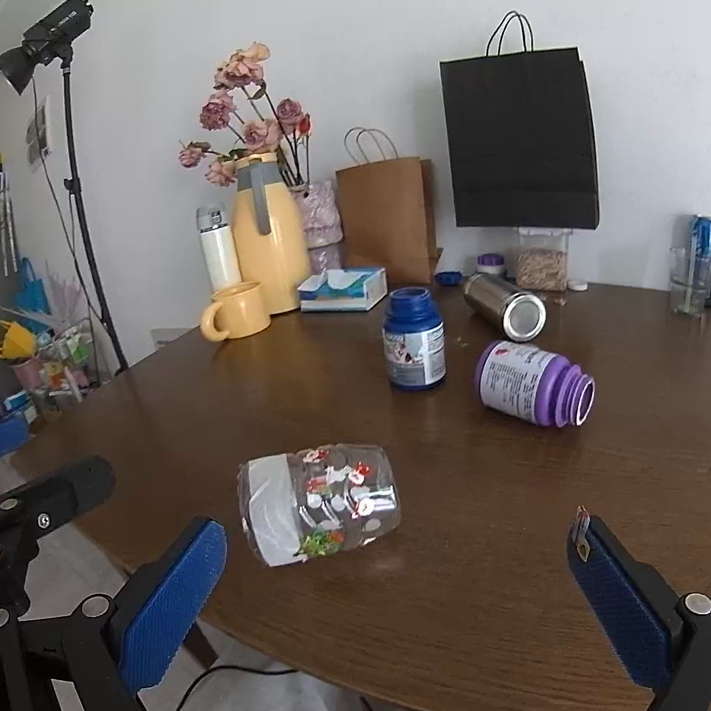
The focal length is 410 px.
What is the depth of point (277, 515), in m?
0.221
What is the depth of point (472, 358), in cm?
48.6
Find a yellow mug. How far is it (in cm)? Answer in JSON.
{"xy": [235, 312], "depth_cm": 62.9}
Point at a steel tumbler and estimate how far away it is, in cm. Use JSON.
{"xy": [505, 306], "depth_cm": 49.5}
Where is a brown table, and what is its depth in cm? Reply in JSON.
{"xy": [537, 545], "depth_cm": 24.2}
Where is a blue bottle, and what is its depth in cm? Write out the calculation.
Pixel: (414, 340)
Opposite edges: (410, 287), (417, 391)
Span in pixels = sqrt((417 - 410)^2 + (391 - 287)^2) = 104 px
True span ≈ 10.6 cm
Distance from the camera = focal length * true span / span in pixels = 410 * 10.6 / 104 = 41.8 cm
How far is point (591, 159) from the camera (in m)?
0.517
